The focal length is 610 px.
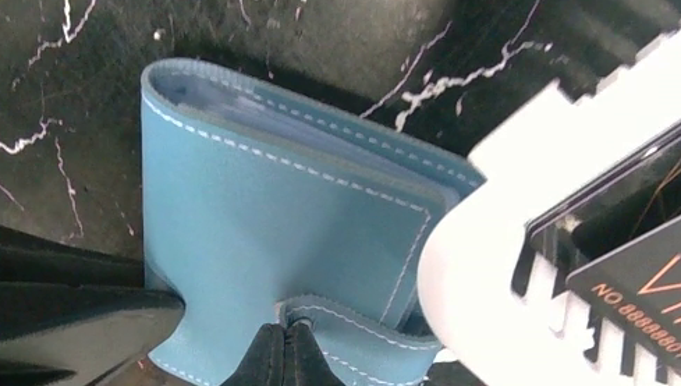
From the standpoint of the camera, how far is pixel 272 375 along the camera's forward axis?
10.3 cm

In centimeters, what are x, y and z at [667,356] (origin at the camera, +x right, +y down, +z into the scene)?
(6.2, 3.1, 11.7)

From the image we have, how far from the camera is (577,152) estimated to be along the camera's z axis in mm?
78

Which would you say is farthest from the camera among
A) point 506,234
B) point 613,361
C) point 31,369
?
point 31,369

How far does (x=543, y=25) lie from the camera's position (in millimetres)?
111

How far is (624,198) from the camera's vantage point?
4.22 inches

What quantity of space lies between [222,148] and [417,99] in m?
0.042

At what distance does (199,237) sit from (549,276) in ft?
0.268

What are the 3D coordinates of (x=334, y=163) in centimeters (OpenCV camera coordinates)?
(-0.1, -0.6, 12.4)

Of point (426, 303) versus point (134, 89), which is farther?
point (134, 89)

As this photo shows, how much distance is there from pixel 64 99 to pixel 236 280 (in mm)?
66

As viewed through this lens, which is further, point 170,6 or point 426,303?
point 170,6

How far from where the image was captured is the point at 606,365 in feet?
0.375

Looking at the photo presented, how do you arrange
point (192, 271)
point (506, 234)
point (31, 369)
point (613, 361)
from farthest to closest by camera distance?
1. point (192, 271)
2. point (31, 369)
3. point (613, 361)
4. point (506, 234)

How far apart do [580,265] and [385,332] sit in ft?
0.162

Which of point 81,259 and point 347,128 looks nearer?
point 347,128

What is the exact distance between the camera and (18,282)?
5.81 inches

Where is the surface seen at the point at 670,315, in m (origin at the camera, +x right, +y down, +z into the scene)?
(0.059, 0.022, 0.111)

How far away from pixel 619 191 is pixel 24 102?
0.148 metres

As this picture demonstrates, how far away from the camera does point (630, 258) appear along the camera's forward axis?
0.343 feet

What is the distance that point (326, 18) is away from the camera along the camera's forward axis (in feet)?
0.403

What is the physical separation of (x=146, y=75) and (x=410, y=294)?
76mm

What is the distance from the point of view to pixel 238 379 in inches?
3.93
